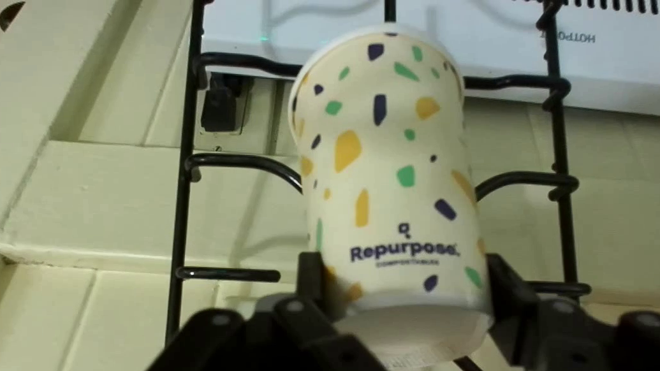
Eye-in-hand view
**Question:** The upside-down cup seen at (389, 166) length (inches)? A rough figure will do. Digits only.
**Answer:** 5

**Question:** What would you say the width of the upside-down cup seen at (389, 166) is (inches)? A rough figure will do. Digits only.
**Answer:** 2

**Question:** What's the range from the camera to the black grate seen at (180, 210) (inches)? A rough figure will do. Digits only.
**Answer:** 10

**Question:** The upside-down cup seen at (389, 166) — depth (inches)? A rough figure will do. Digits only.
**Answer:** 6

